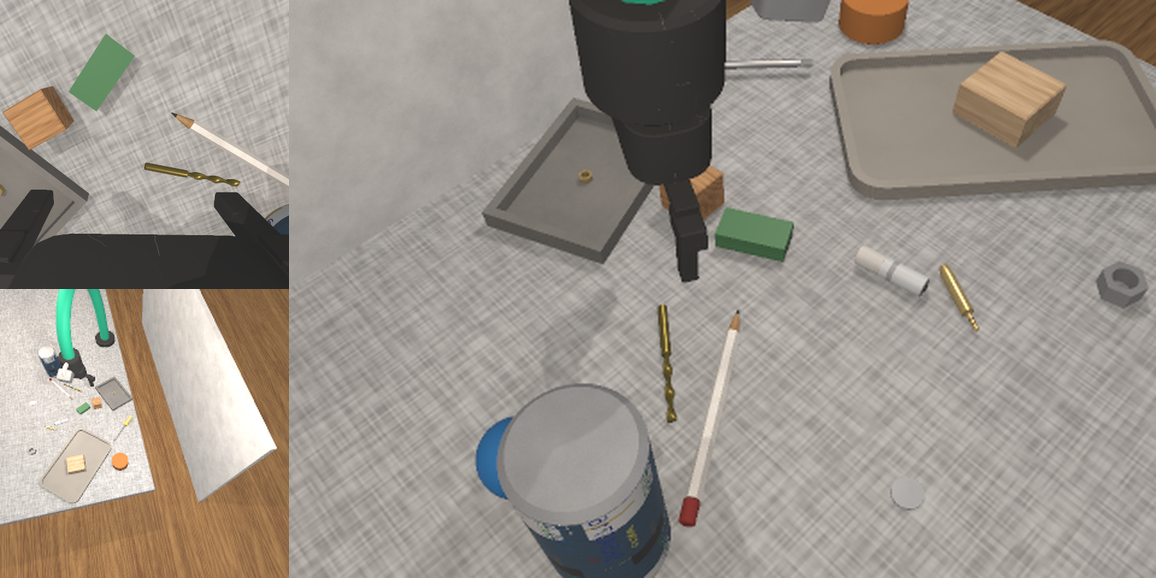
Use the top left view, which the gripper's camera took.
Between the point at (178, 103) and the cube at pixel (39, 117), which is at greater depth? The point at (178, 103).
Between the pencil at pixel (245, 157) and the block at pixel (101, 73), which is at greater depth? The pencil.
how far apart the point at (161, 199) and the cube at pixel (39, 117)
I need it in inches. About 5.2 in.
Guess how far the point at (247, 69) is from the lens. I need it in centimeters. About 20.1 cm.
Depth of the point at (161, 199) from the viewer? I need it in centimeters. About 23.0 cm.
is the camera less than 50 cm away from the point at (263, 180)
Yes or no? Yes.
